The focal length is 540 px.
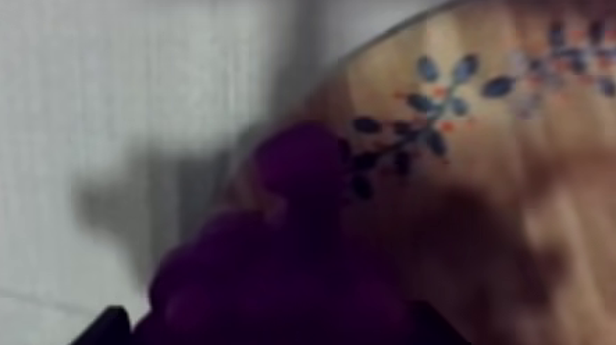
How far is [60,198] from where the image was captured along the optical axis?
0.615 ft

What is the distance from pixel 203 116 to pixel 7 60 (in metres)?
0.085

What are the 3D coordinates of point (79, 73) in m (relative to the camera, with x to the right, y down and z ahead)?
(-0.078, -0.035, 0.172)

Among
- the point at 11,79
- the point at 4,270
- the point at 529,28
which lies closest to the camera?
the point at 529,28

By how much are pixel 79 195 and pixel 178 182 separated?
0.139 feet

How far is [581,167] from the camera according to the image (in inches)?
5.42

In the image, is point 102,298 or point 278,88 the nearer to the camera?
point 278,88

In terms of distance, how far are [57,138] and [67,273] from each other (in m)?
0.055

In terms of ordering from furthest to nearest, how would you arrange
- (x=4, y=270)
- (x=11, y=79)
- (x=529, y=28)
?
(x=4, y=270) → (x=11, y=79) → (x=529, y=28)

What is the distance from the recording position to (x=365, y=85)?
14.5cm

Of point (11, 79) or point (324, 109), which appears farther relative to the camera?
point (11, 79)

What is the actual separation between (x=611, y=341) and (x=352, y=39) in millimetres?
125

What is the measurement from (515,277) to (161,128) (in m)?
0.120

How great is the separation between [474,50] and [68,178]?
14.4cm

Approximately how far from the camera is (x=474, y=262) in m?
0.155

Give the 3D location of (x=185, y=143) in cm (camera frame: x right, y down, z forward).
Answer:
(-3.9, -0.9, 16.9)

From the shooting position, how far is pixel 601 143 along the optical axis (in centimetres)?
13.4

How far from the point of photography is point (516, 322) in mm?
157

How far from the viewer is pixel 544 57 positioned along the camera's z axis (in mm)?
131

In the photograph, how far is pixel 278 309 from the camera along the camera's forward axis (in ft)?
0.335

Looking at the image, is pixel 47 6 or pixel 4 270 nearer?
pixel 47 6

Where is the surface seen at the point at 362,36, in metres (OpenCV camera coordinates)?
(0.015, -0.038, 0.148)

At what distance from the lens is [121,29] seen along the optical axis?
0.164 m
